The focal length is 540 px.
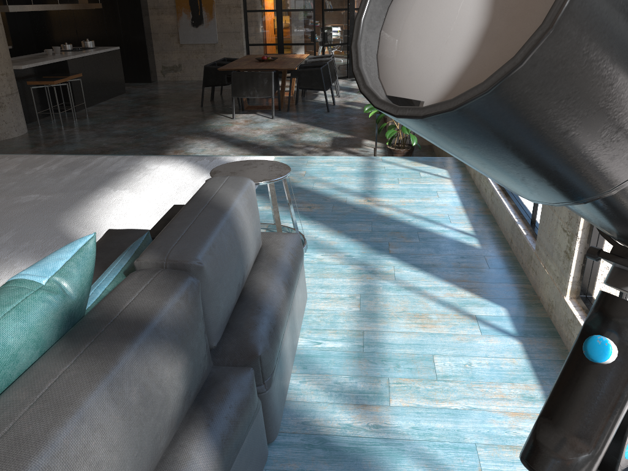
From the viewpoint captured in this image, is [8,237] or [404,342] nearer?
[404,342]

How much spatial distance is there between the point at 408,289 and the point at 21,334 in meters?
1.95

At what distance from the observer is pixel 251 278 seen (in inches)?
81.6

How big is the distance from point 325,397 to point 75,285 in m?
1.08

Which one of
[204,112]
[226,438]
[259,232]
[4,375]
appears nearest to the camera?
[4,375]

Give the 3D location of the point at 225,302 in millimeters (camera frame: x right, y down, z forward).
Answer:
(-276, 207, 1694)

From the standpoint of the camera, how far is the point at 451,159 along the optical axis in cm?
488

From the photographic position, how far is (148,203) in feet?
12.9

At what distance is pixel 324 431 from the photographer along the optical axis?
1.85 meters

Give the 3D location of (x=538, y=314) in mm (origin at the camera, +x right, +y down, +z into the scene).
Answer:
(1029, 365, 2497)

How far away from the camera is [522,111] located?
226mm

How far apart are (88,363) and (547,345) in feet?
6.13

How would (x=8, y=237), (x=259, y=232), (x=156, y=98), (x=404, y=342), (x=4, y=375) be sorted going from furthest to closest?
(x=156, y=98), (x=8, y=237), (x=404, y=342), (x=259, y=232), (x=4, y=375)

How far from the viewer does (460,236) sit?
10.9ft

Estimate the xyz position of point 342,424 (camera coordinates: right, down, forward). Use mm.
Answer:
(99, 652, 1882)

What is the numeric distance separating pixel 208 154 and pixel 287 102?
12.3 feet

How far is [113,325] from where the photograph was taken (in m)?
1.22

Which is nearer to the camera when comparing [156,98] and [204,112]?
[204,112]

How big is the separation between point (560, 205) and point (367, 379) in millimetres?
1875

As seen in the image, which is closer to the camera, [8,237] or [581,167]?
[581,167]

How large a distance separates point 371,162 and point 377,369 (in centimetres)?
296

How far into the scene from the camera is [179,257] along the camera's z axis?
155 cm

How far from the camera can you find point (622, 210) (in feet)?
1.13
